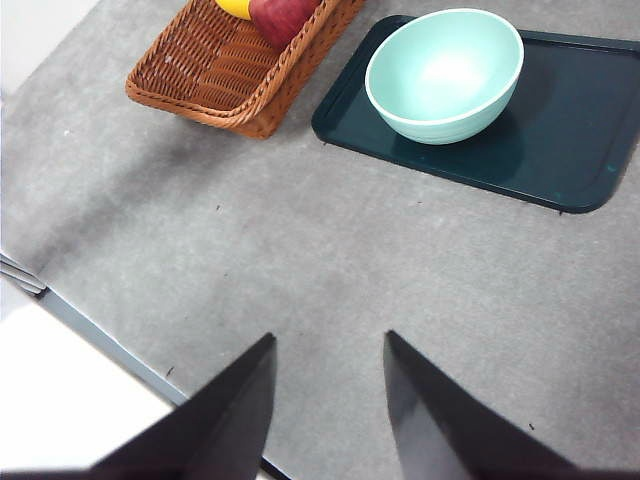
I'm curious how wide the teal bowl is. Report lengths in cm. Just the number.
11.8

